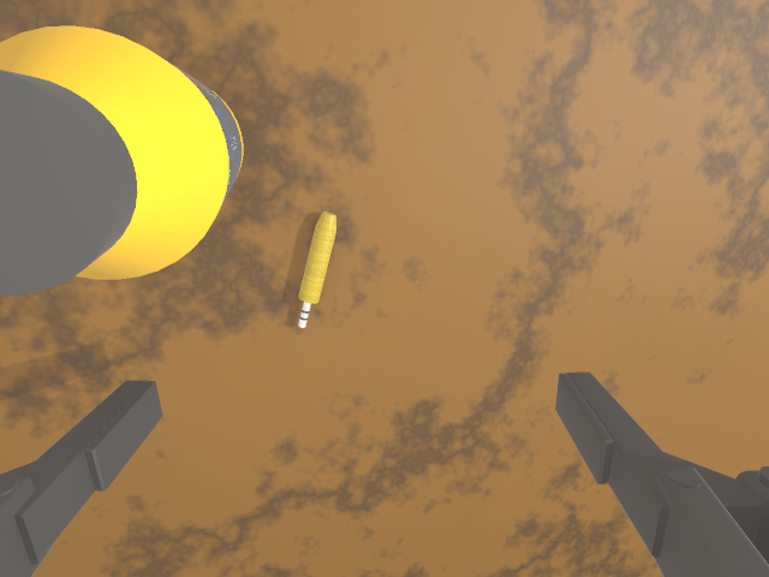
[INFO] wrist-cam gripper alignment to the bottle at (91, 167): 0.03 metres left; 0.06 metres up
[INFO] L/R of the plug at (317, 263) w.r.t. gripper: left
[INFO] gap fingertips the point at (64, 19): 0.17 metres
[INFO] left/right shift for the point at (123, 280): 0.11 metres left
[INFO] axial distance tip to the plug at (317, 263): 0.10 metres
